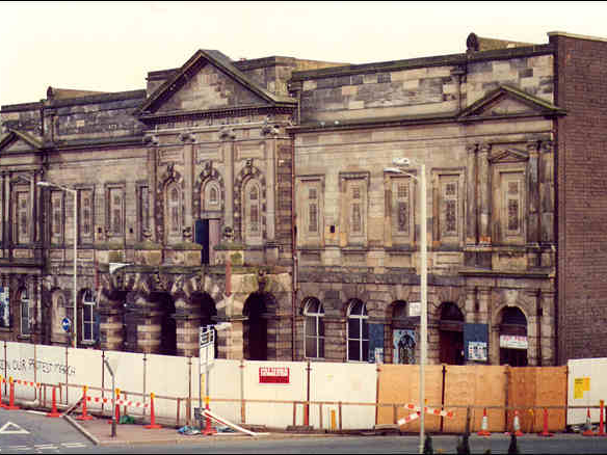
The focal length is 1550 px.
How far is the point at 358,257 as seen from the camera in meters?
62.1

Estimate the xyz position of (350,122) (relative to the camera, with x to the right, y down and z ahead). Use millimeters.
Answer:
(1888, -4211, 61863)

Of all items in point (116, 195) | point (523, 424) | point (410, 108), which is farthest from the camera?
point (116, 195)

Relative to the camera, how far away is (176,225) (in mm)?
69044

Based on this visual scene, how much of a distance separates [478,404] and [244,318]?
48.9 ft

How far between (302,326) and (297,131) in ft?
26.6

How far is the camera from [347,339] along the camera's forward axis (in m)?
62.7

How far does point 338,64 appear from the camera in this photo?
6693cm

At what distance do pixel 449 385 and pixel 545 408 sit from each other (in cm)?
315

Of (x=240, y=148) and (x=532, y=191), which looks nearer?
(x=532, y=191)

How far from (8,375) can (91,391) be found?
6767mm

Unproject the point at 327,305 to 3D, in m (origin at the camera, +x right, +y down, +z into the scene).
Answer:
(1.00, 3.20, 63.18)

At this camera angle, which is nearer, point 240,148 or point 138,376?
point 138,376

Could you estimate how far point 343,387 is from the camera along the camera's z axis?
50.6 metres

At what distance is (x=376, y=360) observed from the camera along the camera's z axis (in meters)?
60.6

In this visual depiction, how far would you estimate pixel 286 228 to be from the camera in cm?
6444

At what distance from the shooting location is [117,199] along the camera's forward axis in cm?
7357

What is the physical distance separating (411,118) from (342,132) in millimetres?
3816

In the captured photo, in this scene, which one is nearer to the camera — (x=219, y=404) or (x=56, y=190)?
(x=219, y=404)

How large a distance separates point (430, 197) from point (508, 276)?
4.92 m

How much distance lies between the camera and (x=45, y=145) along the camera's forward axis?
76.8 meters

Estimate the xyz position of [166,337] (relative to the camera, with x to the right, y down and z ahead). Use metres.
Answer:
(-6.10, 4.89, 69.23)

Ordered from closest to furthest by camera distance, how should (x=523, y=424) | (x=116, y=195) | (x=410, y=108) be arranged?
(x=523, y=424) < (x=410, y=108) < (x=116, y=195)
